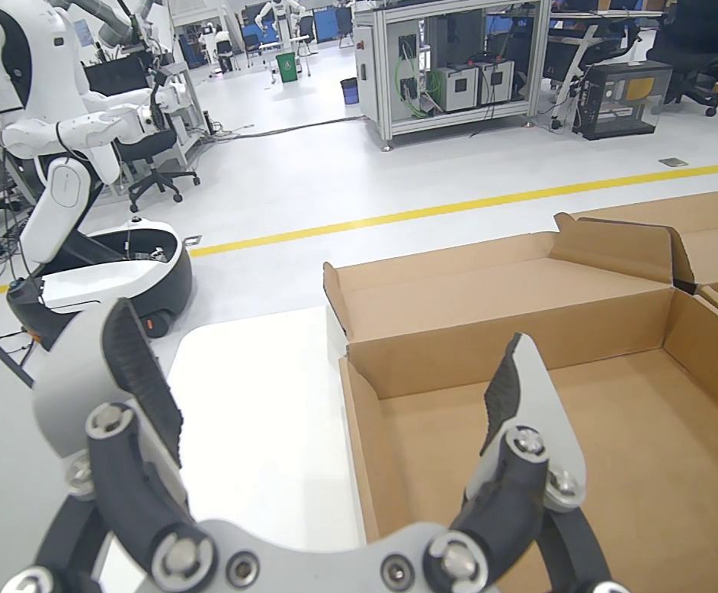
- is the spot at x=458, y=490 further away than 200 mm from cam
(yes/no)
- yes
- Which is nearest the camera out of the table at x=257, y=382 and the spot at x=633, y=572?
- The spot at x=633, y=572.
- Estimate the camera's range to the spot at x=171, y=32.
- Its depth is about 3491 mm.
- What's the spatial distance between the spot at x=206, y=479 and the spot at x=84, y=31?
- Around 4890 mm, point to point.
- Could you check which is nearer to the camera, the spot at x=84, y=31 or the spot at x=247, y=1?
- That's the spot at x=84, y=31.
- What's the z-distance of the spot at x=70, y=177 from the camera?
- Maybe 1179 mm.
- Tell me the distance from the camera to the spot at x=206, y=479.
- Depth: 312 mm.
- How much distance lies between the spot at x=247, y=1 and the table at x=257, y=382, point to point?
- ~7000 mm
